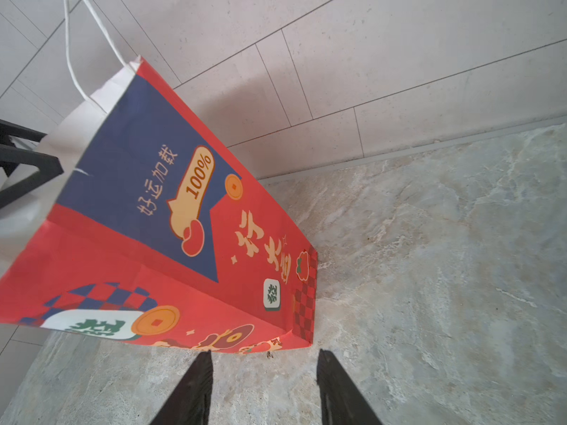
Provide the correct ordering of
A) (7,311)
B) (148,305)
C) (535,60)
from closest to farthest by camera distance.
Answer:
(7,311)
(148,305)
(535,60)

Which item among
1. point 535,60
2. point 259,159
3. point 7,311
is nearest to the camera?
point 7,311

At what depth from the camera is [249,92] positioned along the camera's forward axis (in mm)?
368

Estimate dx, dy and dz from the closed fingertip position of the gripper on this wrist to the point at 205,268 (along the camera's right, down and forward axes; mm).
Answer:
(-44, -22, 54)

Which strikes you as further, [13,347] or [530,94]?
[13,347]

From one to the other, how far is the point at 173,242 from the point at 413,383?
240 millimetres

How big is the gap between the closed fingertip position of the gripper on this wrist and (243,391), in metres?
0.237

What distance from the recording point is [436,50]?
1.004ft

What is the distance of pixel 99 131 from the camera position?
112 millimetres

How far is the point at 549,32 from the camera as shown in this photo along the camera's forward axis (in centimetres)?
27.9

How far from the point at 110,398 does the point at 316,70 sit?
1.849ft

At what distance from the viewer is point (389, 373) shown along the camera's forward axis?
0.231 metres

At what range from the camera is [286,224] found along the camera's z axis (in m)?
0.265

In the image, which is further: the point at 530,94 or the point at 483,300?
the point at 530,94

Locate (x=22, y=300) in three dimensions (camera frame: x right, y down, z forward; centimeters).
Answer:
(-10.5, 3.3, 8.6)

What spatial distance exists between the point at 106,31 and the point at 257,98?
21.9 centimetres

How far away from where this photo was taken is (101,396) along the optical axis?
1.185ft

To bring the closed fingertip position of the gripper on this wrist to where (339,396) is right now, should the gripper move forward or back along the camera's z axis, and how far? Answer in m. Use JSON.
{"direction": "back", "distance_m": 0.024}

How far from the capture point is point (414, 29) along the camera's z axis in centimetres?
29.4

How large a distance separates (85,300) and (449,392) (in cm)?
27.7

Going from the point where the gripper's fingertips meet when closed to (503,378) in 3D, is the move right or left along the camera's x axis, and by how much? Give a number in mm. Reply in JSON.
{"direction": "right", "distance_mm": 184}

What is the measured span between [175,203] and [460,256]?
282 mm

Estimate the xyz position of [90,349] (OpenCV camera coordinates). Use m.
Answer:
(-0.388, 0.256, 0.436)

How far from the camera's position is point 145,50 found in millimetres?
341

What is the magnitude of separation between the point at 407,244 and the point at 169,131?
0.274m

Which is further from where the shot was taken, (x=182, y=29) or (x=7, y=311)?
(x=182, y=29)

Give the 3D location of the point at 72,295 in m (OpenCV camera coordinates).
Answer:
(-0.095, 0.035, 0.098)
